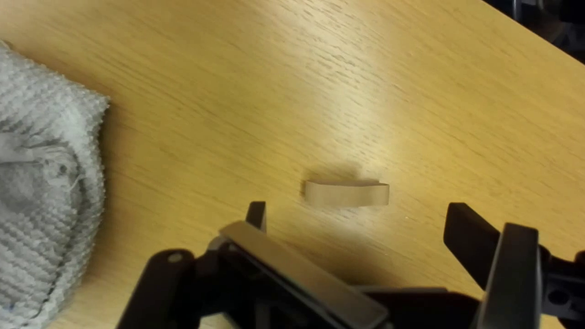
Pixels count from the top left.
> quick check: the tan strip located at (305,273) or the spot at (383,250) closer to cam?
tan strip located at (305,273)
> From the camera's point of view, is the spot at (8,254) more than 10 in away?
No
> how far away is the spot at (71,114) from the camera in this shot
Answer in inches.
7
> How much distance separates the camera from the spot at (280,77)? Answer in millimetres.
212
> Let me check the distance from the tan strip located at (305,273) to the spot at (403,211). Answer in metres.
0.16
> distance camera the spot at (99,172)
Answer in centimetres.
19
